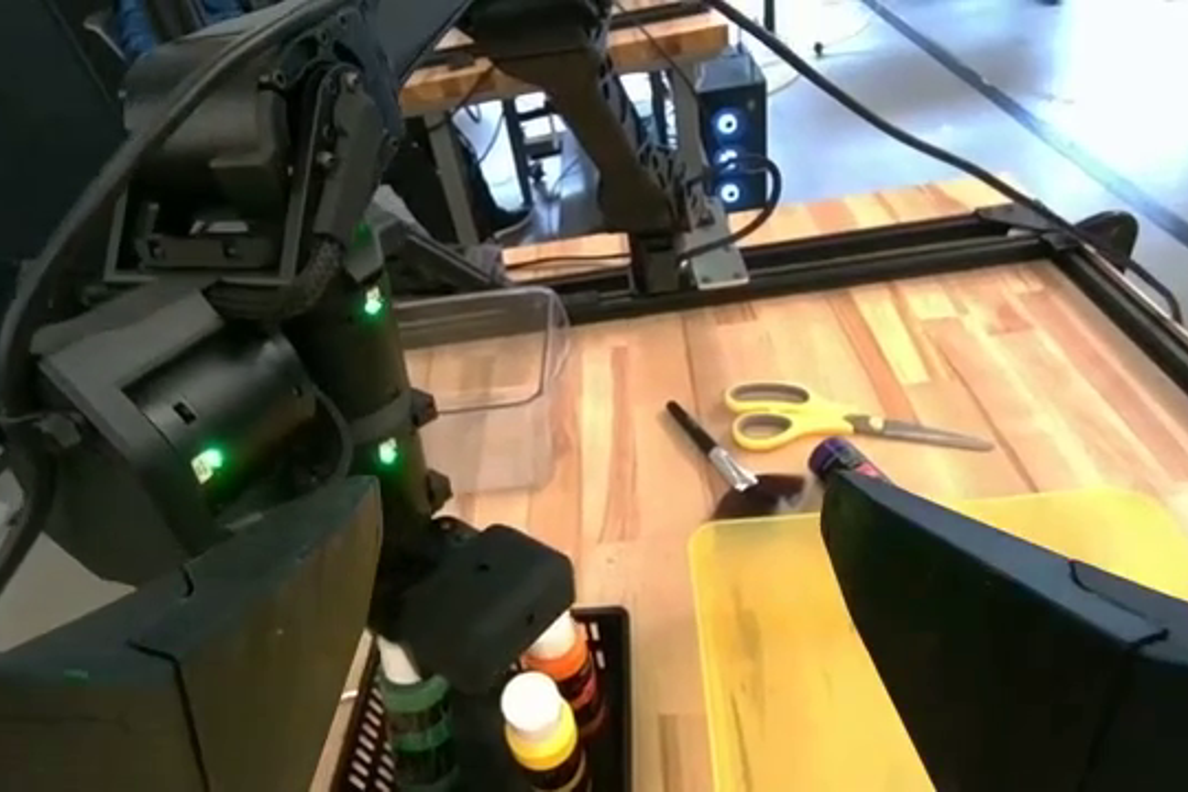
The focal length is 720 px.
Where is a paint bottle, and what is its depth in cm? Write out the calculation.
Pixel: (540, 722)
Edge pixels: (508, 746), (576, 725)
Span in the image = √((576 − 508)² + (746 − 725)²) = 71 px
Actual span ≈ 3.3 cm
Distance = focal length × actual span ÷ span in the image = 720 × 3.3 ÷ 71 = 33.5 cm
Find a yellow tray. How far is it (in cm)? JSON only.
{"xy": [804, 718], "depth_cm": 39.8}
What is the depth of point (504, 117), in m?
2.462
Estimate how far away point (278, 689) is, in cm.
7.4
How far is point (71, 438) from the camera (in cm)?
17.9
